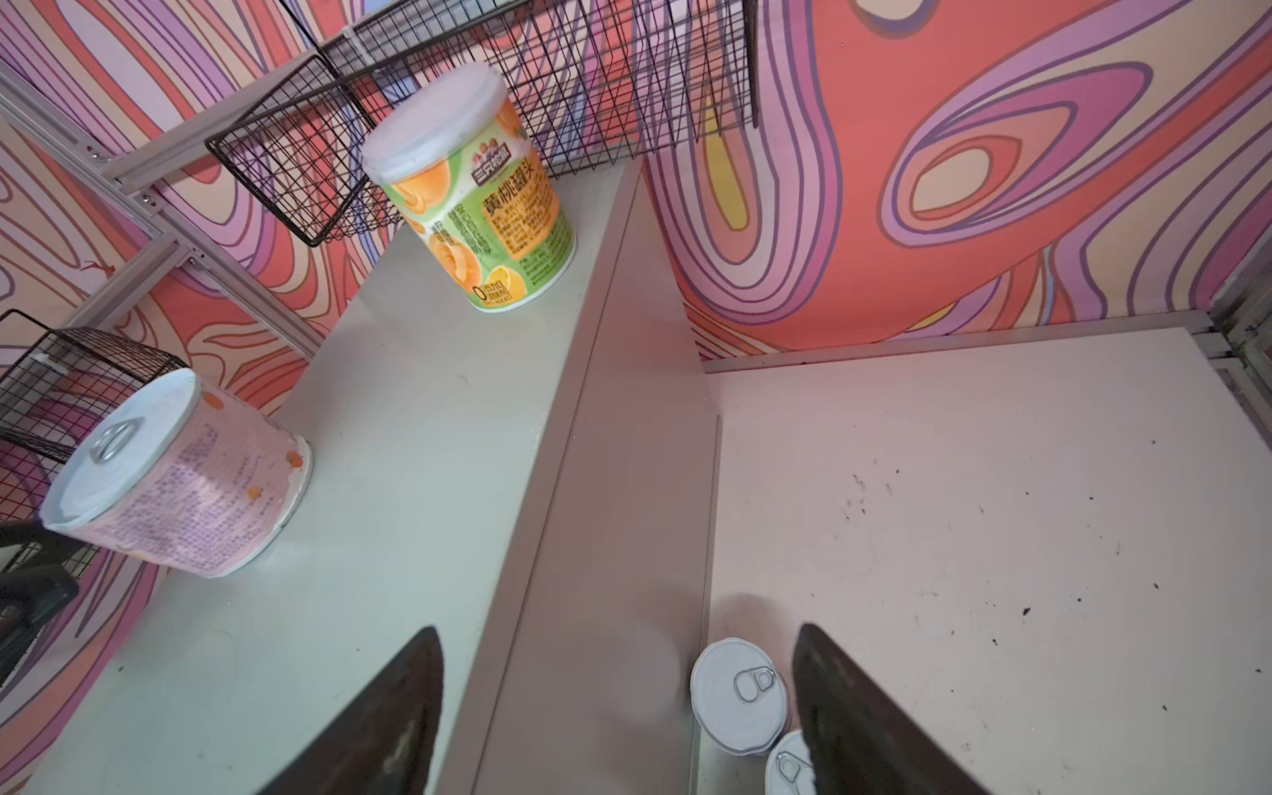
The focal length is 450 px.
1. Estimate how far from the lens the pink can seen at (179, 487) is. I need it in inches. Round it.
7
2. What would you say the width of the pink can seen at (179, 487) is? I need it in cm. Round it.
9
